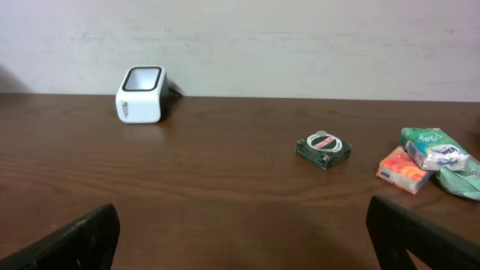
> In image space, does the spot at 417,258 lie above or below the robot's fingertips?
below
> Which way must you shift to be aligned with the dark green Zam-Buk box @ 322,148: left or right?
right
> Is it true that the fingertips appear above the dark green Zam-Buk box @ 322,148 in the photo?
nope
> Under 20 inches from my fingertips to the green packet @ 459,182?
yep
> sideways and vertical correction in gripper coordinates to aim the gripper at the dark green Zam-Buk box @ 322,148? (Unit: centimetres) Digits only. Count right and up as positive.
13.2, -11.0
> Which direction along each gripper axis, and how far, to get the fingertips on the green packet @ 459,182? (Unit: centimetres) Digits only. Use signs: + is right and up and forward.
28.9, -11.8, 19.1
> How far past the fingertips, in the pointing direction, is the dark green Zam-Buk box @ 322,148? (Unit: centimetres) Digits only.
26.8
